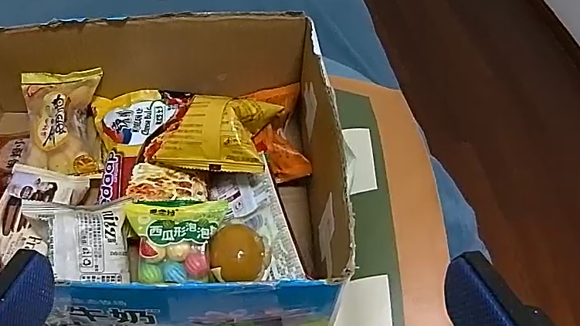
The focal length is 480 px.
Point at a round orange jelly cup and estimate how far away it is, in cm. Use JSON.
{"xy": [241, 250], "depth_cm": 30.2}
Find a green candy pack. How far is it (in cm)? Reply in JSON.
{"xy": [177, 239], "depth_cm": 30.1}
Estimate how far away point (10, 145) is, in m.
0.398
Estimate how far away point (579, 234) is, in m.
1.172
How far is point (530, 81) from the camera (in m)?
1.603
